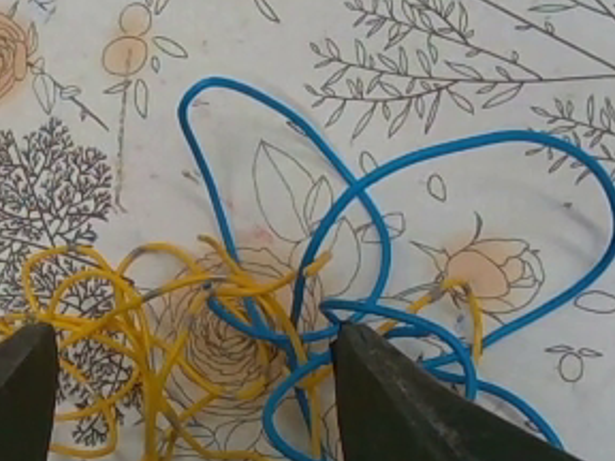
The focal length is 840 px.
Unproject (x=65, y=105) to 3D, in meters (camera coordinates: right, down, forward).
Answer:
(-0.063, -0.033, 0.214)

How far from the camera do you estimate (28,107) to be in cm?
21.6

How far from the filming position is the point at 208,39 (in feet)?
0.681

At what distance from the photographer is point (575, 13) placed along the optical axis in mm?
188

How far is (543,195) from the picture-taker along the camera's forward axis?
0.181 m

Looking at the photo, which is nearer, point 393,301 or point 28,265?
point 393,301

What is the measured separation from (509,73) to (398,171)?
0.103 ft

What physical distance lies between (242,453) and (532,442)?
0.325 feet

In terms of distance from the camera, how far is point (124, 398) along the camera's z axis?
192 millimetres

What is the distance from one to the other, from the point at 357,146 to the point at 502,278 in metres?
0.043

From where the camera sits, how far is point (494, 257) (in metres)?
0.180

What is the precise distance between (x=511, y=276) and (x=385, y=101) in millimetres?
48

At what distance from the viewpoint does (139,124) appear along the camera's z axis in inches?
8.14

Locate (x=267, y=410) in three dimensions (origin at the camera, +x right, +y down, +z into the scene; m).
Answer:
(-0.009, 0.039, 0.183)

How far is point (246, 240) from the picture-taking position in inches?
7.63

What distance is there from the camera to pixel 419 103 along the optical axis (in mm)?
191

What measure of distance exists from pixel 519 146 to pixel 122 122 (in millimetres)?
95

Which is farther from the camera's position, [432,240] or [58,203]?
[58,203]

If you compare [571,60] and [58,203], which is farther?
[58,203]

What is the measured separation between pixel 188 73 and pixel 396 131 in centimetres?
5.4

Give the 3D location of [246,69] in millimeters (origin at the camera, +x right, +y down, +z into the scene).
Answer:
(-15, -39, 203)
